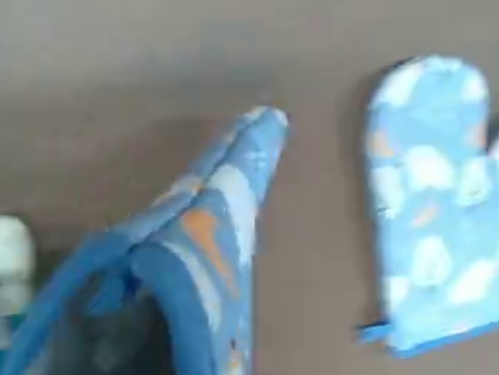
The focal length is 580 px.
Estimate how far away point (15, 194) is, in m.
0.393
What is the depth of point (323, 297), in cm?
49.9
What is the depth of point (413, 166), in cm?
46.1
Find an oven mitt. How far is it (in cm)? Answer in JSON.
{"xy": [447, 193], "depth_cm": 48.4}
